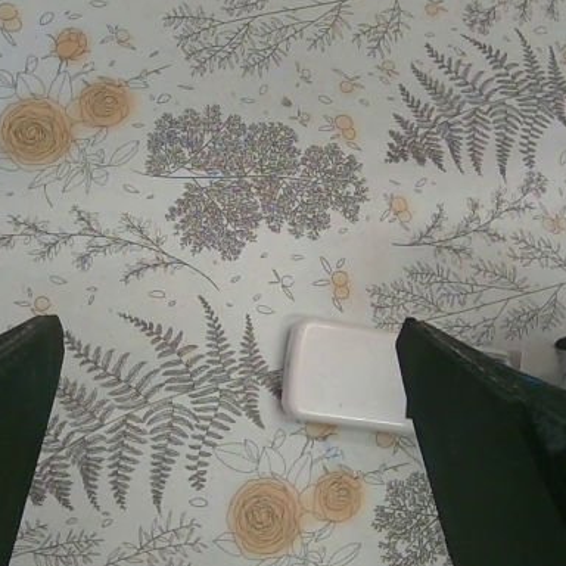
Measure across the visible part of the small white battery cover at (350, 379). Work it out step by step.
True size: about 5.3 cm
Edges: (344, 424), (358, 326)
Size in the image = sqrt((358 - 344)^2 + (424 - 326)^2) = 99 px
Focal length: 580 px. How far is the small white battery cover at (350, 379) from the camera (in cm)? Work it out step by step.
Depth = focal length * true size / size in the image = 580 * 5.3 / 99 = 31.1 cm
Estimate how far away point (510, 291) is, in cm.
35.4
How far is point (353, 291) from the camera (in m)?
0.332
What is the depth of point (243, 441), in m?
0.304
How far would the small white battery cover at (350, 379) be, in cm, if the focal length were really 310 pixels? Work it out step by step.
Depth = focal length * true size / size in the image = 310 * 5.3 / 99 = 16.6 cm
